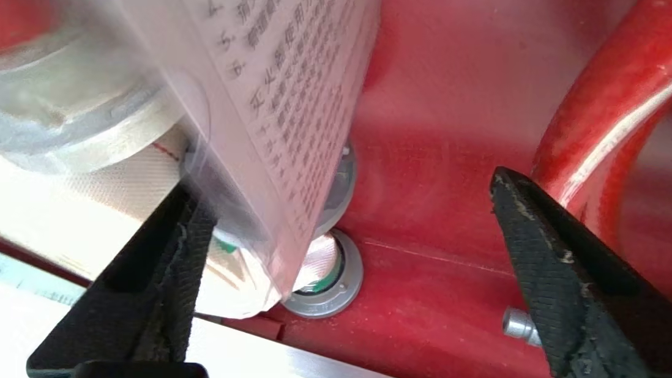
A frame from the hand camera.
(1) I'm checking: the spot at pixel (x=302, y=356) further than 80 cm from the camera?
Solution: nope
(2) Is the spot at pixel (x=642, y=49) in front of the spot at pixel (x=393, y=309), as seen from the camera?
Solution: yep
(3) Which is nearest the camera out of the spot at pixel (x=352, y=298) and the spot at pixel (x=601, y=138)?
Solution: spot at pixel (x=601, y=138)
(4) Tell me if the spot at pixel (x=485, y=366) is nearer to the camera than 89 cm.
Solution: yep
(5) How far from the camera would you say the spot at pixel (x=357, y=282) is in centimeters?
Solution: 45.4
